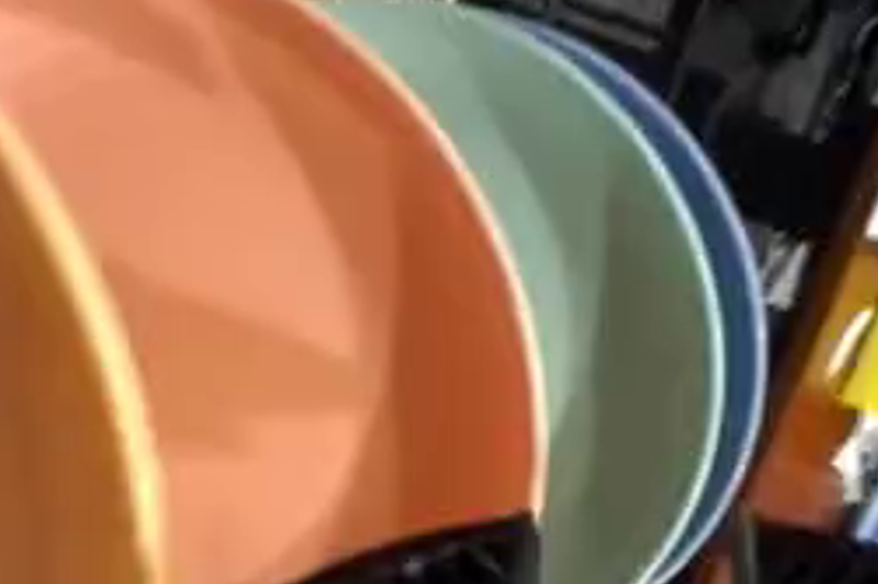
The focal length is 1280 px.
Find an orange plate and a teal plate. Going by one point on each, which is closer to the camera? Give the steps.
Orange plate: at (250, 166), depth ≈ 24.7 cm
Teal plate: at (578, 183), depth ≈ 32.2 cm
Depths: 24.7 < 32.2
Closer: orange plate
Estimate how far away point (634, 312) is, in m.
0.33
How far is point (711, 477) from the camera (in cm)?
33.9
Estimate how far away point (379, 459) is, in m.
0.26
